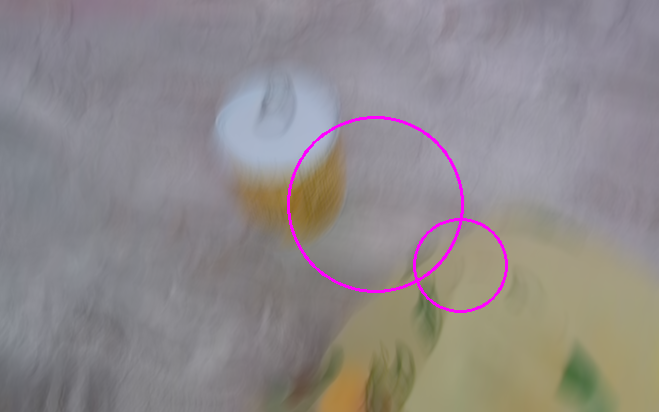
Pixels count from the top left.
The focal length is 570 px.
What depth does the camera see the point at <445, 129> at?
~423 mm
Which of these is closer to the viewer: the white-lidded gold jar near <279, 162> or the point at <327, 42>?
the white-lidded gold jar near <279, 162>
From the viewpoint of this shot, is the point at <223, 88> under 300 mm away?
no
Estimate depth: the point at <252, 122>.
~357 mm
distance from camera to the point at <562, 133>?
~412 mm
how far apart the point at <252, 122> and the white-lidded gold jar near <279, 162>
~34 mm
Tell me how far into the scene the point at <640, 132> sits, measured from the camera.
~407 mm
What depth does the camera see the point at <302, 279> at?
~362 mm
